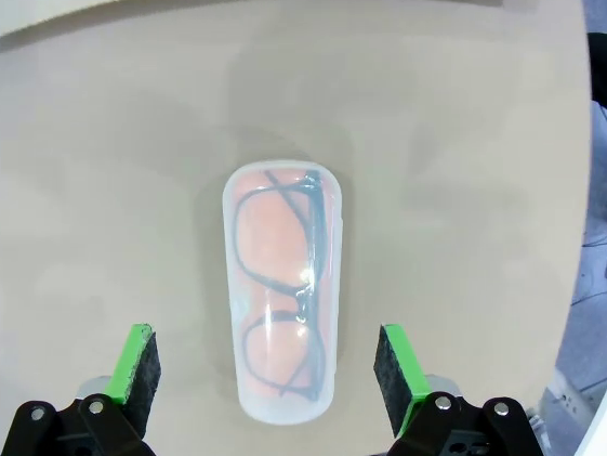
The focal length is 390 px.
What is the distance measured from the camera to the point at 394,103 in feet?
0.686

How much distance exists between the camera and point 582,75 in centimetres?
21.2

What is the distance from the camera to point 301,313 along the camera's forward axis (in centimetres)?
24.3

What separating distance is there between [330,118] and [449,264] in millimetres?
121

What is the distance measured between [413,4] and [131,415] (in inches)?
9.18

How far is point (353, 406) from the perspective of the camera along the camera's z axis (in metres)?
0.273

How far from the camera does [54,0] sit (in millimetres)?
147

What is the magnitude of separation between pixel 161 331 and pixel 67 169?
0.119 m

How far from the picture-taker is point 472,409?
3.65 inches

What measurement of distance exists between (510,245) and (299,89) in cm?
17.4

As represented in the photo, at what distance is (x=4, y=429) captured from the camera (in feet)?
0.850

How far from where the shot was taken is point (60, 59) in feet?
0.593

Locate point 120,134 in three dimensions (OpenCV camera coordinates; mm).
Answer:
(-102, -53, 199)

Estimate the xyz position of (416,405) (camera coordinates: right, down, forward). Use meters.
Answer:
(0.031, 0.049, 0.098)

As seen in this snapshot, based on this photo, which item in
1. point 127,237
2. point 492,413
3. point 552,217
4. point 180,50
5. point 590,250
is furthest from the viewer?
point 590,250

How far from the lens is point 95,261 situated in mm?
220

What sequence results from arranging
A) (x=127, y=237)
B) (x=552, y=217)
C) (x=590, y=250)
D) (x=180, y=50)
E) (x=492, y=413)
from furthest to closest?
(x=590, y=250), (x=552, y=217), (x=127, y=237), (x=180, y=50), (x=492, y=413)

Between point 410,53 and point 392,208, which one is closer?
point 410,53

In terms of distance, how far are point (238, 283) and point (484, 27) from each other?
0.218m

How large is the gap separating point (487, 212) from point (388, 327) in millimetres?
144

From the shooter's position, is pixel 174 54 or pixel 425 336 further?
pixel 425 336

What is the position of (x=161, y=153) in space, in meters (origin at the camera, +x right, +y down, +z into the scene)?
(-0.078, -0.042, 0.205)

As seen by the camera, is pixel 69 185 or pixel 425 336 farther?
pixel 425 336
